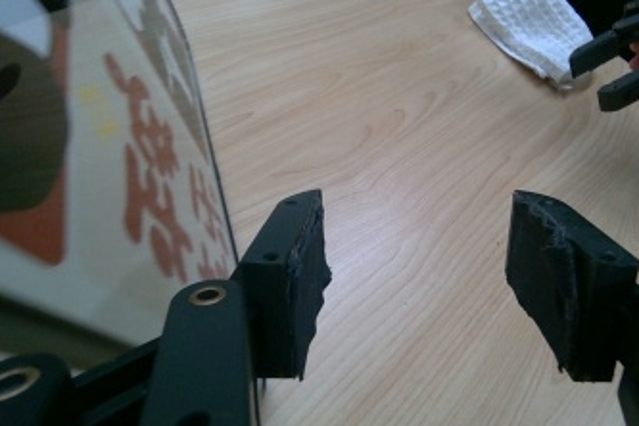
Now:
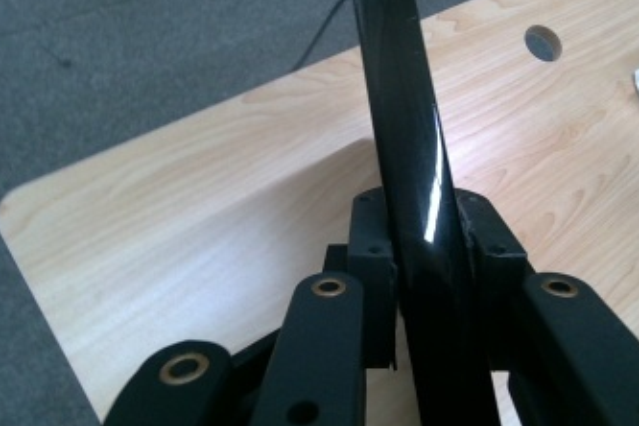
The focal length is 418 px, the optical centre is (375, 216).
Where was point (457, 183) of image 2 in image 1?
[281, 82]
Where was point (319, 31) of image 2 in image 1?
hidden
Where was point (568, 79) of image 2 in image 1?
[402, 12]
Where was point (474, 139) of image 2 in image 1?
[301, 48]
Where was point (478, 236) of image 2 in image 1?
on the gripper
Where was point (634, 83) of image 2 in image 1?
[470, 17]
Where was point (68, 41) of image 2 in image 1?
out of view
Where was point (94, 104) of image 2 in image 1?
out of view
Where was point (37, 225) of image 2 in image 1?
out of view
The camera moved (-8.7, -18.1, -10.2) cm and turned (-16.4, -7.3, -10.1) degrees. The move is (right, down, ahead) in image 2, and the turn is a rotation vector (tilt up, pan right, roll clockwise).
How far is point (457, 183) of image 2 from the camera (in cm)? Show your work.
Same point in image 1: (281, 82)
Lens distortion: small
Corrected for the turn = (281, 82) rotated by (16.4, 7.3, 10.1) degrees = (365, -76)
Shift in y = -76 − 183 = -259 px
Pixels from centre = -76 − 216 = -292 px
Depth = (focal length × move down − pixels from centre × move ahead) ÷ shift = (418 × (-18.1) − (-292) × (-10.2)) ÷ (-259) = (-7565.8 − 2978.4) ÷ (-259) = -10544.2 ÷ (-259) = 40.7 cm
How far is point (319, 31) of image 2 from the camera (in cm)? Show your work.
Same point in image 1: hidden, so can't triangulate
Estimated depth ≈ 118.2 cm
